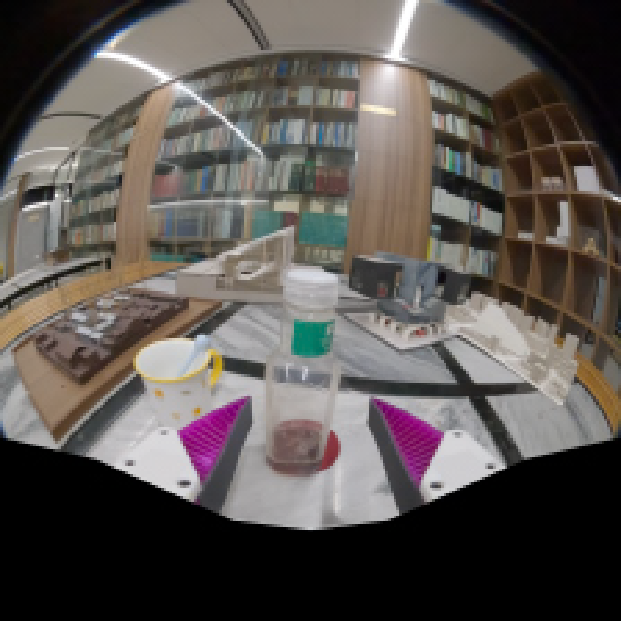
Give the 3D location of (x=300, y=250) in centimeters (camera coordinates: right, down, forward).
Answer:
(-9.4, -54.3, 219.4)

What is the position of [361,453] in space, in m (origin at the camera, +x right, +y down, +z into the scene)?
(0.062, 0.176, 0.256)

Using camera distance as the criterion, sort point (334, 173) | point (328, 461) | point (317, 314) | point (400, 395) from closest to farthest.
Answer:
point (317, 314) < point (328, 461) < point (400, 395) < point (334, 173)

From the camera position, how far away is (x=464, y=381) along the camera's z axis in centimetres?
41.8

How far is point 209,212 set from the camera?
2.15 meters

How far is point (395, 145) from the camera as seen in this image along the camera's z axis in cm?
176.7

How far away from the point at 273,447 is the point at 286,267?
0.66 metres

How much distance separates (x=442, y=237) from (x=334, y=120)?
1.66 meters

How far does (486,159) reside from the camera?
5.820ft

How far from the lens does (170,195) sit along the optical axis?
83.25 inches

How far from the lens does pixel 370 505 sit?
17.9 centimetres

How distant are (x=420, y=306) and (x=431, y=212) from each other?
177.3 cm

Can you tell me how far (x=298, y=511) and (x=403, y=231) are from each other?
7.252ft

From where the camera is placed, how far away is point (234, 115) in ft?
5.89

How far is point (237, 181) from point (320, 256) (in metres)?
1.10

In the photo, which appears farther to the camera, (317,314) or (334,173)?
(334,173)

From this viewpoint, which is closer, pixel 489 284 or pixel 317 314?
pixel 317 314

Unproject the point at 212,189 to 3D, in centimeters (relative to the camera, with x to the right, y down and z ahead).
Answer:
(-99.0, -120.1, 207.1)

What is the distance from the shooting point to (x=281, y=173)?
1977 mm

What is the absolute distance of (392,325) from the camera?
0.63m

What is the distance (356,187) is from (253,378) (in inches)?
79.84

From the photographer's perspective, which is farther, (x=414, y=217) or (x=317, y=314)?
(x=414, y=217)

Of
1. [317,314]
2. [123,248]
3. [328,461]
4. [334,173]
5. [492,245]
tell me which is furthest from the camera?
[123,248]
